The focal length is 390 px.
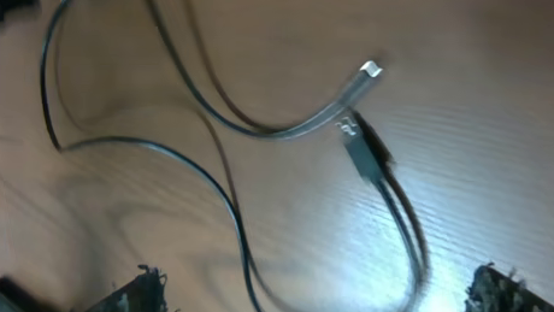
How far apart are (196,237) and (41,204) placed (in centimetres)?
24.0

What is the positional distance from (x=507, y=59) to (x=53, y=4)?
14.90 inches

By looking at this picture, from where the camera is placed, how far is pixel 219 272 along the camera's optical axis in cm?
31.0

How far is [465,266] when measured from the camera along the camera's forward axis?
20.1cm

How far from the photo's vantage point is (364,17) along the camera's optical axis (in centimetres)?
21.0

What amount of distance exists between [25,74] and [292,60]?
32.3 cm

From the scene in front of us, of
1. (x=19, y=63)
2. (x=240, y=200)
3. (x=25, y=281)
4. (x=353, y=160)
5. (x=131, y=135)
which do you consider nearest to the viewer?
(x=353, y=160)

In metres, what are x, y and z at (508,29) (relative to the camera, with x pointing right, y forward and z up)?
(0.107, 0.172, 0.058)

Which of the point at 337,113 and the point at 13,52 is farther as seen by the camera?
the point at 13,52

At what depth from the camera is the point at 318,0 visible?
0.22 metres

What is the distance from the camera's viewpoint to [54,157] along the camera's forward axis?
41.9 cm

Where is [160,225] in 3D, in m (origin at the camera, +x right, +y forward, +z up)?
(-0.098, 0.341, -0.060)

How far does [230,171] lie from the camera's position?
285mm

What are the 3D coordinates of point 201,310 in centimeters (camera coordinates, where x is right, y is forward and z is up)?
(-6.3, 33.1, -13.0)

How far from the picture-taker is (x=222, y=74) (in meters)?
0.27

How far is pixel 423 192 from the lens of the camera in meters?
0.21

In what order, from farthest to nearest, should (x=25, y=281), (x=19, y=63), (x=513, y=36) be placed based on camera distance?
1. (x=25, y=281)
2. (x=19, y=63)
3. (x=513, y=36)

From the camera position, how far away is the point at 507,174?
0.596ft

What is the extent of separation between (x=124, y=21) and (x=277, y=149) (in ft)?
0.56

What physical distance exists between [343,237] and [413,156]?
69 mm

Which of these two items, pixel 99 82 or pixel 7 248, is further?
pixel 7 248

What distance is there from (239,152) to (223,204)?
0.04 metres

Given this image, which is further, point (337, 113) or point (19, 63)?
point (19, 63)
